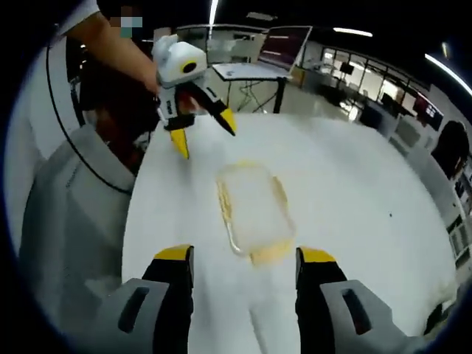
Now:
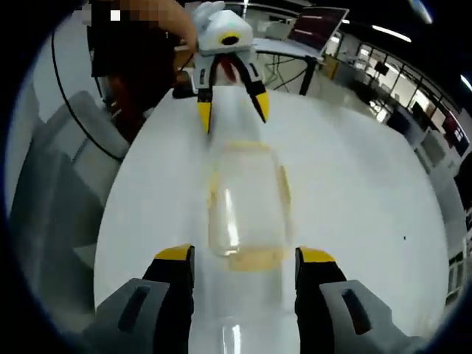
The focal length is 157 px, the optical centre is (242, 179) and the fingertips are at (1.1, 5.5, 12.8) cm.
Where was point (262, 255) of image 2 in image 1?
[274, 248]
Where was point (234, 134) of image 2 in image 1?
[226, 156]
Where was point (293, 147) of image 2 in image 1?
[278, 160]
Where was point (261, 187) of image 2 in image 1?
[261, 196]
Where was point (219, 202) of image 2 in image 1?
[232, 213]
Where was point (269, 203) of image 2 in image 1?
[270, 207]
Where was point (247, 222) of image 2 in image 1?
[255, 224]
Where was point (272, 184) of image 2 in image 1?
[269, 191]
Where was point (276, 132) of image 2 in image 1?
[260, 150]
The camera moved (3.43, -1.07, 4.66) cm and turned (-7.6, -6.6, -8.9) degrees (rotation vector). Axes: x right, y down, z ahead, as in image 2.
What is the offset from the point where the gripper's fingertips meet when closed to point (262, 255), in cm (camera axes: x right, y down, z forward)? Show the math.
Match in image 1: (274, 248)
Lens distortion: small
Without the rotation = (274, 248) rotated by (7.6, 6.6, 8.9) degrees = (282, 231)
Shift in y = 231 - 255 = -24 px
Pixels from centre = 231 - 179 = 52 px
Depth = (focal length * move down - pixels from centre * move ahead) / shift = (157 * (-1.07) - 52 * 4.66) / (-24) = (-167.99 - 242.32) / (-24) = -410.31 / (-24) = 17.1 cm
Right of the camera: about 2.3 cm
Down from the camera: about 9.2 cm
Offset = (right, down, depth) - fingertips = (2.3, 9.2, 17.1) - (1.1, 5.5, 12.8) = (1.2, 3.7, 4.3) cm
Is that point where the fingertips would close? no
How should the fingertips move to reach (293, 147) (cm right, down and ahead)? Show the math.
Match in image 1: (278, 160)
Lens distortion: too large to triangulate
Depth: about 28.9 cm
Right of the camera: about 10.0 cm
Down from the camera: about -6.3 cm
Offset = (right, down, depth) - fingertips = (10.0, -6.3, 28.9) - (1.1, 5.5, 12.8) = (8.9, -11.8, 16.1) cm
Is that point where the fingertips would close? no
